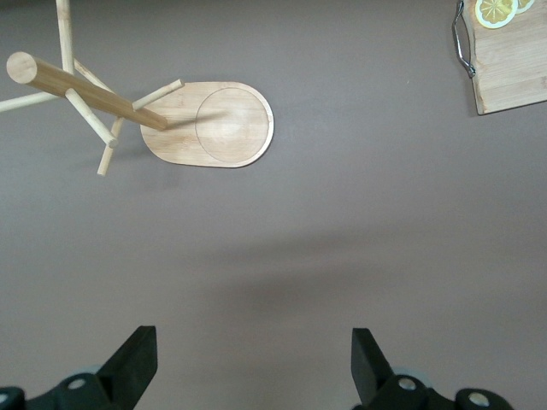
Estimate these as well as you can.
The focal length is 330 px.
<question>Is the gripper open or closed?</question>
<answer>The gripper is open.</answer>
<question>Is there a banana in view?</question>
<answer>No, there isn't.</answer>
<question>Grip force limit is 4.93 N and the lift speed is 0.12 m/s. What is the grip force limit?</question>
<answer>The grip force limit is 4.93 N.</answer>
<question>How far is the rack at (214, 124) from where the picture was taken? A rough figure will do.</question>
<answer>Approximately 53 cm.</answer>
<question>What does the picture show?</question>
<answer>A wooden stand with pegs and part of a wooden board with lemon slices on it sit on a grey surface, with two black gripper fingers at the bottom.</answer>
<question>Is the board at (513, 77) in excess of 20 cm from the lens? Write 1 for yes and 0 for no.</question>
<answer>1</answer>
